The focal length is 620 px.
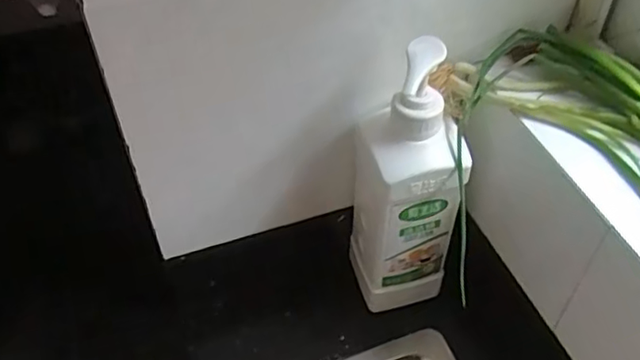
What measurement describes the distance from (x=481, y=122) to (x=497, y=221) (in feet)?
0.374

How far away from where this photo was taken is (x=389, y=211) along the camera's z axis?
0.494 meters

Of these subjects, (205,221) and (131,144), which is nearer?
(131,144)

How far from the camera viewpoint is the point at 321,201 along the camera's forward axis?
0.589 meters

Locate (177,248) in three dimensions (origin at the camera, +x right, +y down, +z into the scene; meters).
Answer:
(-0.131, 0.063, 0.566)

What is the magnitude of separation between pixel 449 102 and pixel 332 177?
0.128 meters

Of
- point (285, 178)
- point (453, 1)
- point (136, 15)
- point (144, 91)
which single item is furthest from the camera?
point (285, 178)

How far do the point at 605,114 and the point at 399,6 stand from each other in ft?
0.585

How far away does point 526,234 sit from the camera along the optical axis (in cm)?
61.0

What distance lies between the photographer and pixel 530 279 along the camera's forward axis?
624 mm

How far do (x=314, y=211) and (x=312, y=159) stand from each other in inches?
2.82

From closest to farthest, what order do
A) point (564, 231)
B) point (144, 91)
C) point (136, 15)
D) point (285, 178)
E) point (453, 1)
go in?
point (136, 15) < point (144, 91) < point (453, 1) < point (285, 178) < point (564, 231)

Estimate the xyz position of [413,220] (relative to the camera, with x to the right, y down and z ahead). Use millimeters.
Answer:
(78, 34, 515)

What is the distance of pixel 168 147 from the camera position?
1.582 ft

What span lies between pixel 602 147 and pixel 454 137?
0.359 ft

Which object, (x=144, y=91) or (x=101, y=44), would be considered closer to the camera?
(x=101, y=44)

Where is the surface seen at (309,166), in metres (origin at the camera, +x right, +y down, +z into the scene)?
(-0.009, -0.012, 0.549)

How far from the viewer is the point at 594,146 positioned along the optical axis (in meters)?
0.457

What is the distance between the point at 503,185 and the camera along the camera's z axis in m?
0.588

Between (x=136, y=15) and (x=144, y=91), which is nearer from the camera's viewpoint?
(x=136, y=15)

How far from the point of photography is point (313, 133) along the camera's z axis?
1.706 ft

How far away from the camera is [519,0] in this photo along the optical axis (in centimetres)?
51.3

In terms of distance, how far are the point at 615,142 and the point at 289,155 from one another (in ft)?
0.844
